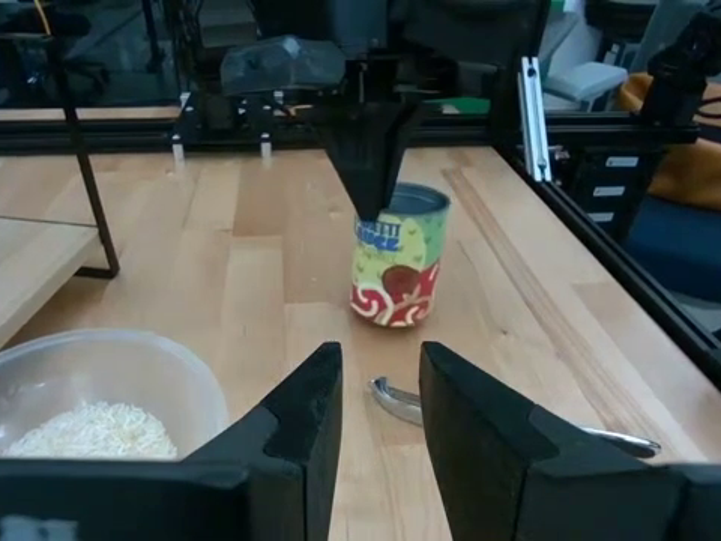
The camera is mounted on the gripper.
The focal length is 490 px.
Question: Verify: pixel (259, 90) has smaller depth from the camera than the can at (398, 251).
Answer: yes

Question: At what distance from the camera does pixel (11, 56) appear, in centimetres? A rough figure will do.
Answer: From the look of it, pixel (11, 56) is 187 cm from the camera.

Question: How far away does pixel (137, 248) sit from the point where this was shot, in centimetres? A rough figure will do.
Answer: The range from the camera to pixel (137, 248) is 42 cm.

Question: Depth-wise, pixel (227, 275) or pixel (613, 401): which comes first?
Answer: For pixel (227, 275) versus pixel (613, 401), closer to the camera is pixel (613, 401).

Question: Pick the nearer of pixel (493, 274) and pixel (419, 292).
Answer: Between pixel (493, 274) and pixel (419, 292), the lens is nearest to pixel (419, 292).

